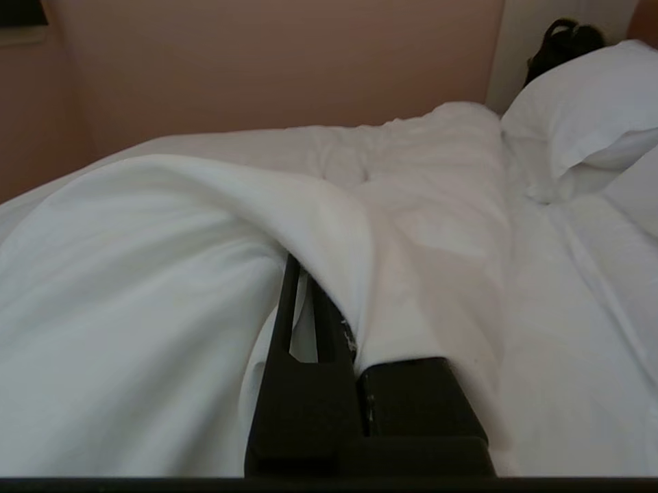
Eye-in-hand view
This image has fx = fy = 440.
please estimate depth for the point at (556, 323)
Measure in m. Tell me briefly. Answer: From the viewpoint of this photo, the point at (556, 323) is 0.775 m away.
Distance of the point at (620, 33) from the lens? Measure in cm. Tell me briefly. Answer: From where the picture was taken, the point at (620, 33) is about 159.7 cm away.
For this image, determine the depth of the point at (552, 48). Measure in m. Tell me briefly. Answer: From the viewpoint of this photo, the point at (552, 48) is 1.875 m away.
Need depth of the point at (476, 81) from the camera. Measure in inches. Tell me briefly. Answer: The point at (476, 81) lies at roughly 85.7 in from the camera.
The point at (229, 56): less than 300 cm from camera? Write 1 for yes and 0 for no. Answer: 1
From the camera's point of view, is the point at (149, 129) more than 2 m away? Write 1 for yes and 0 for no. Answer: 1
